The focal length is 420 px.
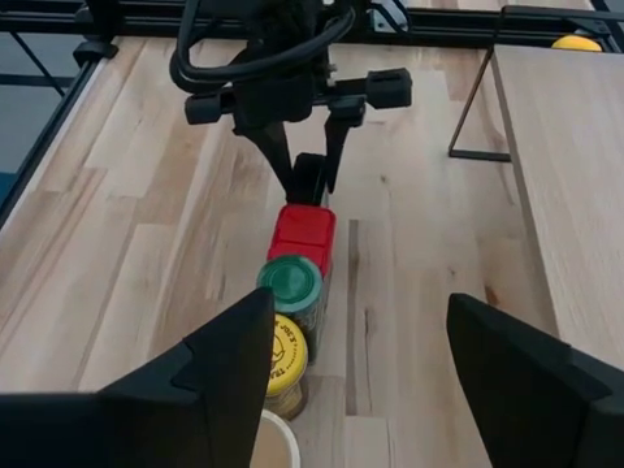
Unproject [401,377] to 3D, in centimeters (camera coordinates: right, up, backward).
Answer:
(7.6, -12.2, -35.3)

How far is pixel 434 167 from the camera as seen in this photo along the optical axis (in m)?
0.49

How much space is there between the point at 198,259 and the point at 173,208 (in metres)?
0.07

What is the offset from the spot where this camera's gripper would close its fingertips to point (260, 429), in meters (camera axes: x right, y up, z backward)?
(-0.042, -0.090, -0.125)

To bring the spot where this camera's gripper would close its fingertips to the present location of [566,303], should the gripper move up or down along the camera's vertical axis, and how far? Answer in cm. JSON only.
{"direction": "down", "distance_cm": 2.0}

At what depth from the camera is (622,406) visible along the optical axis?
5.4cm

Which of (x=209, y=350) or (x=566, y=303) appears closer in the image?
(x=209, y=350)

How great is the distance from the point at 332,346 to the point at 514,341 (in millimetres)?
305

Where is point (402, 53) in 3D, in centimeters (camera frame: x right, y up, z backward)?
(13.4, 26.5, -61.5)

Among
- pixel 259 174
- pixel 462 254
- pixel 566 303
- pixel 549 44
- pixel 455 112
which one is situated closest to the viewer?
pixel 566 303

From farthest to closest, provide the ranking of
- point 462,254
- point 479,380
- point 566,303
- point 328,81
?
point 462,254, point 328,81, point 566,303, point 479,380

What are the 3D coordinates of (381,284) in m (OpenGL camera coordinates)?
(0.067, -0.048, -0.403)

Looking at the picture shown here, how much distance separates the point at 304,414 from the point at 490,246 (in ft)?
0.81

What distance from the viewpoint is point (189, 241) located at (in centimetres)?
43.4

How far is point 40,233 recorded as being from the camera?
1.449ft

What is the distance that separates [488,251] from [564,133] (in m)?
0.15

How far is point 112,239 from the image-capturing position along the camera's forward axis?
17.18 inches

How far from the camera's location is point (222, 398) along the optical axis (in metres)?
0.07

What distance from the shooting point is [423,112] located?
1.778ft

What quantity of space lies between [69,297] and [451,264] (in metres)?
0.37

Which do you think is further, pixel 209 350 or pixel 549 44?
pixel 549 44

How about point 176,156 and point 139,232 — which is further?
point 176,156

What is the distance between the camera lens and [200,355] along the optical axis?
69mm

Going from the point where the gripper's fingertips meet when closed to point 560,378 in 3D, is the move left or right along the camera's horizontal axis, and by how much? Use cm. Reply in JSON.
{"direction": "right", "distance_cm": 2.4}

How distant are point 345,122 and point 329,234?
8.8 centimetres

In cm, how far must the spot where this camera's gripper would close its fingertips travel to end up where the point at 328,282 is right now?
26.5

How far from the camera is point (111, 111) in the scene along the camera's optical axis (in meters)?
0.55
